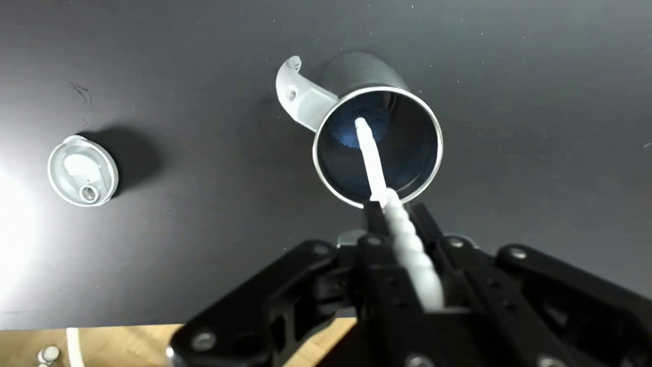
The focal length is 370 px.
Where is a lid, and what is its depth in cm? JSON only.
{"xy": [84, 171], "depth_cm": 48.9}
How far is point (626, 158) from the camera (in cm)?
48.9
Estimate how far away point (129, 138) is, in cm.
48.7
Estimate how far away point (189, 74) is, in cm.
45.6
